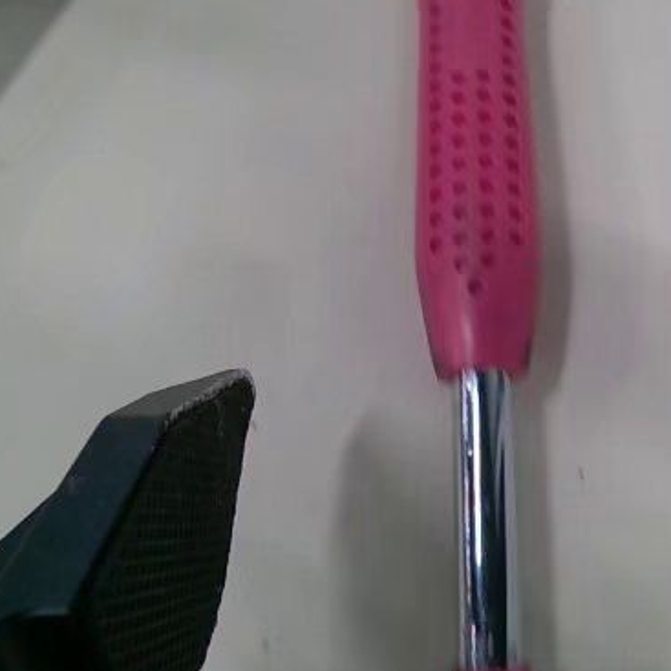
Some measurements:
How long is the thin metal shaft near x=489, y=556 in reality? Use cm.
4.1 centimeters
Estimate the distance from the camera to the pink grip near x=476, y=154. Use cm.
11.2 centimeters
If I drew a straight line from the thin metal shaft near x=489, y=556 to the pink grip near x=476, y=154, how long would it be? Use cm.
6.0 centimeters
